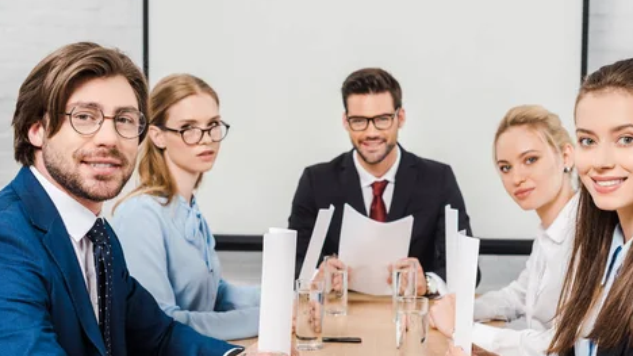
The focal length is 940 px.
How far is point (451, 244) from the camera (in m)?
2.420
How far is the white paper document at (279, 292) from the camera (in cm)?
148.6
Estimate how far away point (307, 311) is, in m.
2.248
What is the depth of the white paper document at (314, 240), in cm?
241.8
